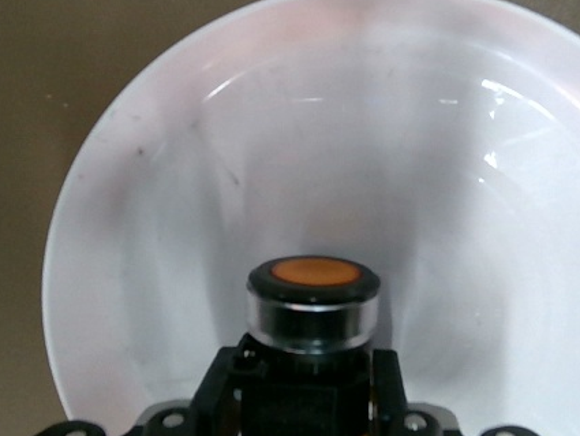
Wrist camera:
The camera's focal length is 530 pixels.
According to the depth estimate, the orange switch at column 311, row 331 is 5 inches from the camera.
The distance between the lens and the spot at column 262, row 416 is 5 inches.
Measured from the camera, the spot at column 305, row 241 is 6 inches away.
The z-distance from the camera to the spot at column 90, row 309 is 6 inches.
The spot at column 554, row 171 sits 5 inches from the camera.
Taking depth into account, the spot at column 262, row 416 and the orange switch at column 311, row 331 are 1 inch apart.
